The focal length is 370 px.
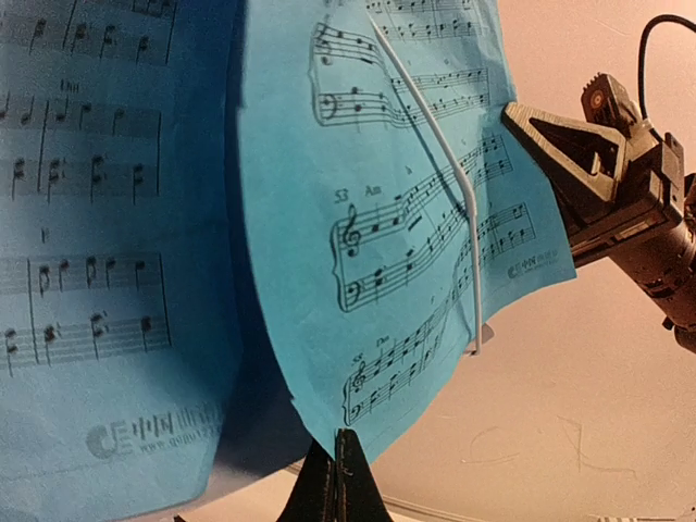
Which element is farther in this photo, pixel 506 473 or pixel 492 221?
pixel 506 473

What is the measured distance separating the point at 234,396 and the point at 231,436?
11mm

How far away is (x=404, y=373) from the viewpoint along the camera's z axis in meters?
0.13

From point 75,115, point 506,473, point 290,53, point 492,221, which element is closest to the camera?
point 75,115

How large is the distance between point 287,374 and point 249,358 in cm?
1.1

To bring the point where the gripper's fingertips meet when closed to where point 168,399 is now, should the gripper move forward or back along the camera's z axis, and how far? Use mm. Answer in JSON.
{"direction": "back", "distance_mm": 18}

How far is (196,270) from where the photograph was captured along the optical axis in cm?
8.7

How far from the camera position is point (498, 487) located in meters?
0.50

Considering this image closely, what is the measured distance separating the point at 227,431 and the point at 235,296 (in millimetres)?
35

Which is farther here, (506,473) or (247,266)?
(506,473)

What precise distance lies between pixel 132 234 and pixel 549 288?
20.29 inches

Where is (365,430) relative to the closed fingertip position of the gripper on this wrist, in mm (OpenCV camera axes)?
(10, 6, 22)

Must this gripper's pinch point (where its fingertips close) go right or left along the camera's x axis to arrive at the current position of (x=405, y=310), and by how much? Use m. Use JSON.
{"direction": "right", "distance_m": 0.024}

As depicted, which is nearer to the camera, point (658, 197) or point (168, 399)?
point (168, 399)

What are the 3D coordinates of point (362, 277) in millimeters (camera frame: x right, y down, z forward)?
(7, 7, 110)

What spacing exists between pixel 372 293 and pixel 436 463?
0.57 m

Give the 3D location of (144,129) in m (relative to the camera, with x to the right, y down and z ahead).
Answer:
(-0.048, -0.031, 0.079)

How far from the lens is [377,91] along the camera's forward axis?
0.11 metres

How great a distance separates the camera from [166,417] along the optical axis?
7.3 cm

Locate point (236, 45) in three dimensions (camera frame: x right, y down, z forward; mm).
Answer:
(-27, -56, 86)

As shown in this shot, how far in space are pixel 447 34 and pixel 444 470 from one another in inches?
24.49

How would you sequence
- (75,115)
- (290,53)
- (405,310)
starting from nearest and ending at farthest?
(75,115), (290,53), (405,310)

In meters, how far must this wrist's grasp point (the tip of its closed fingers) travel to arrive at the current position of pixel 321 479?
0.03

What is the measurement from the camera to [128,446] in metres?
0.06

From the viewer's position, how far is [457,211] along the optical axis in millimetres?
154

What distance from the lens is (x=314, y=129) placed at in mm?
96

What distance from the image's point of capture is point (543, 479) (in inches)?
18.66
